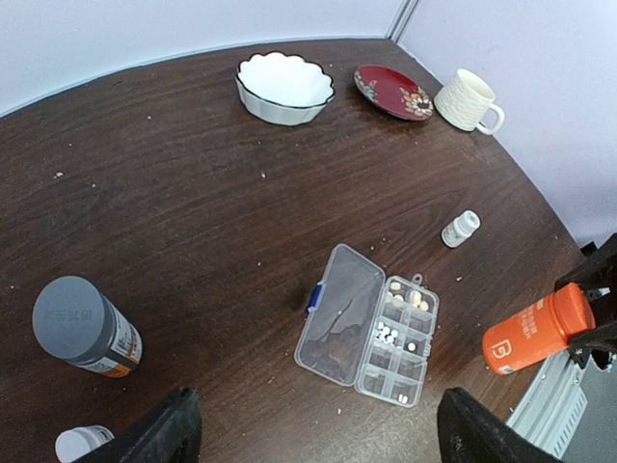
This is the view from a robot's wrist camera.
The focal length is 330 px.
**If I add a logo on one half, which half makes it overlap the small white bottle at 466,224, left or right? Answer in JSON.**
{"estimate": "right"}

**If a printer prints this photo starting from its bottom edge, which of the small white bottle at 466,224 or the orange bottle at 541,330 gets printed first? Answer in JSON.**
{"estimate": "the orange bottle"}

**To keep a napkin apart from the orange bottle at 541,330, which side of the photo, right or left, should it be placed on? Answer in JSON.**
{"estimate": "left"}

**If a ripple spread out evenly in all directions from the camera, which object would it pass second, the small white bottle at 466,224 or the orange bottle at 541,330? Answer in JSON.**
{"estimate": "the small white bottle"}

**Pushing a blind up over this picture from the bottom, which disappears first: the small white bottle at 466,224 or the orange bottle at 541,330? Answer in JSON.**
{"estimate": "the orange bottle"}

